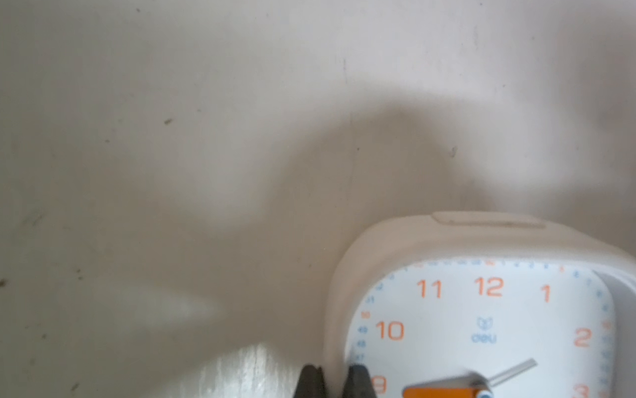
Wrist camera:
Question: What distance is the spot at pixel <396, 355> from the camera at, in inches? Return JSON.
Answer: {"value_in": 4.4}

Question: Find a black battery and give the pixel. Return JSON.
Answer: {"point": null}

Question: dist the spot at pixel <116, 130> to the spot at pixel <283, 224>, in inches? Return JSON.
Answer: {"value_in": 2.0}

